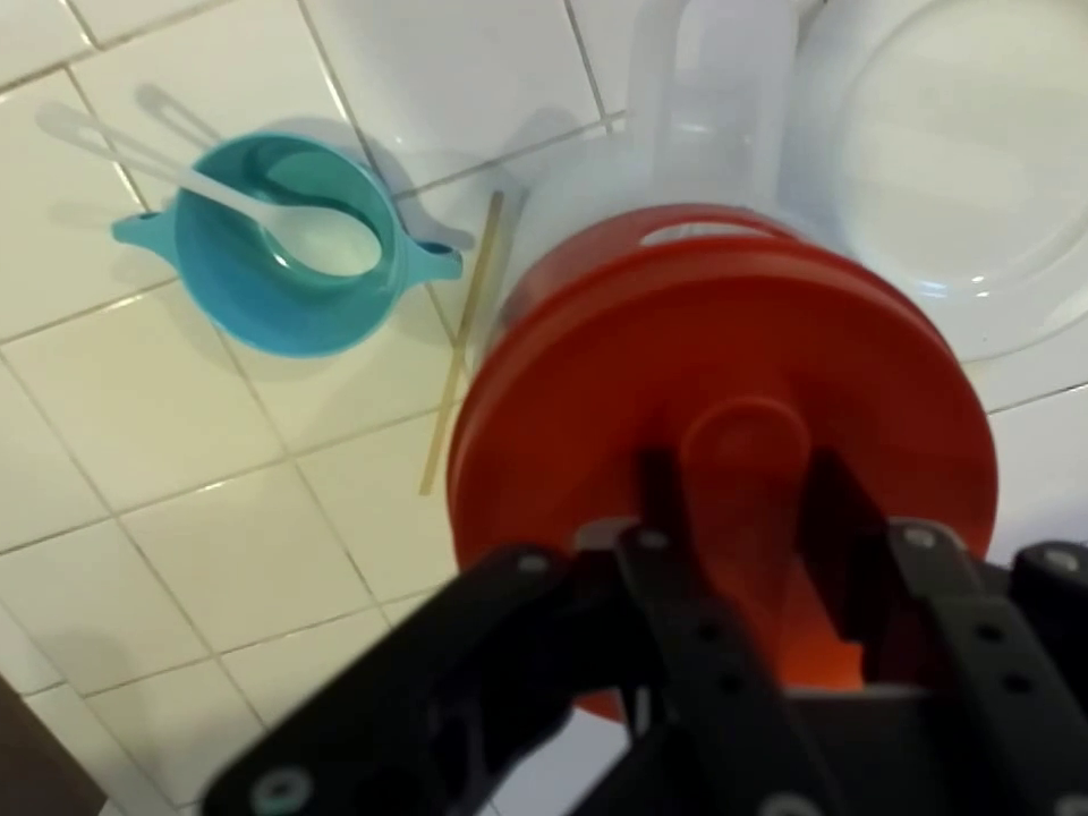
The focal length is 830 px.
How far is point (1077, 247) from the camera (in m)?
0.423
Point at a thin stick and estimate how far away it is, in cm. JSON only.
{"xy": [496, 200], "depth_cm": 40.8}
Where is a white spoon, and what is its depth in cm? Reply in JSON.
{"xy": [331, 241], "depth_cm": 39.5}
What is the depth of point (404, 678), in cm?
9.6
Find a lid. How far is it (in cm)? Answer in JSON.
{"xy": [729, 349], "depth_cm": 15.7}
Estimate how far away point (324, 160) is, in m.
0.384
